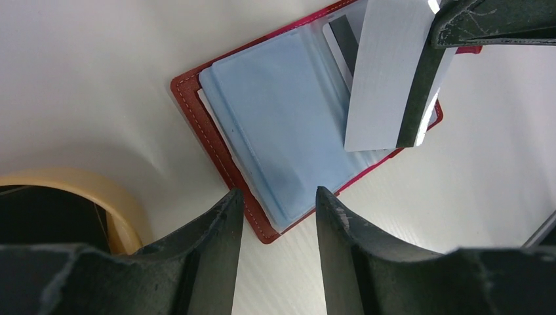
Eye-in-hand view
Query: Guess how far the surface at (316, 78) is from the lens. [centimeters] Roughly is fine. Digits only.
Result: 16
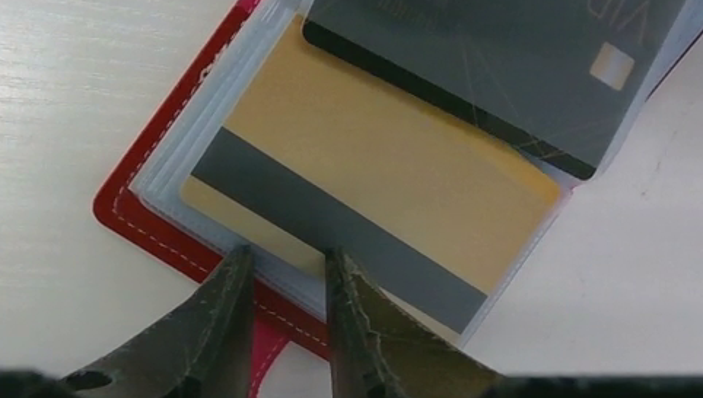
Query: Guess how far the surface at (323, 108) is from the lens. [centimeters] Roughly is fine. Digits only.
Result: 14
